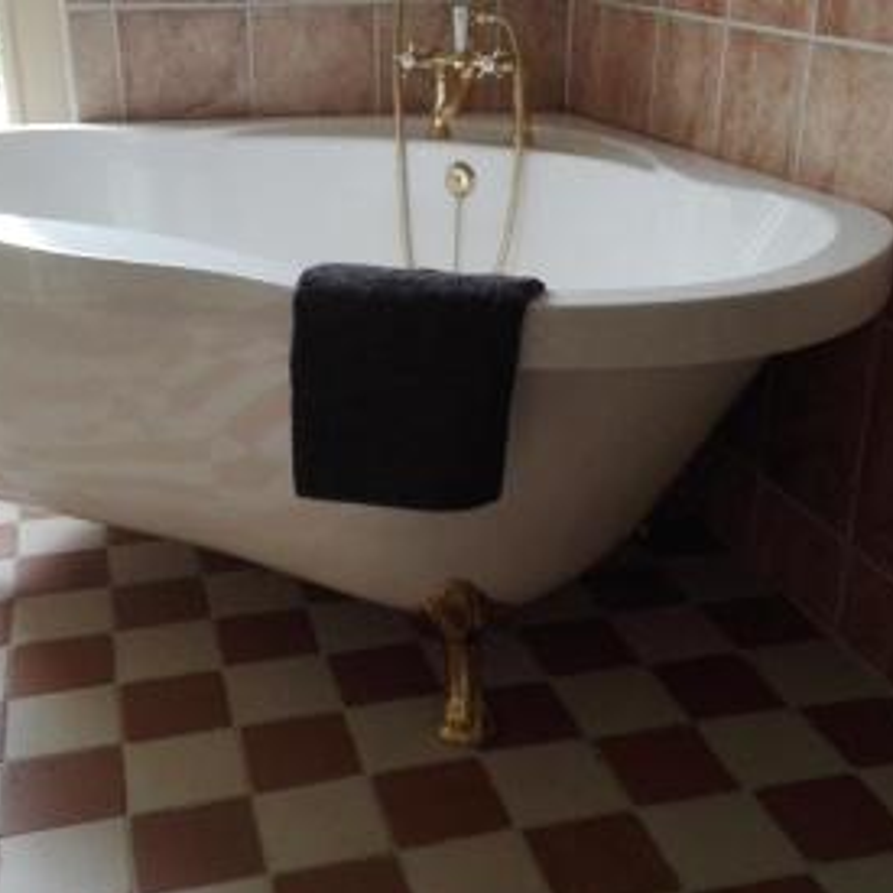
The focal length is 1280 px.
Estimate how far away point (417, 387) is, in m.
1.268
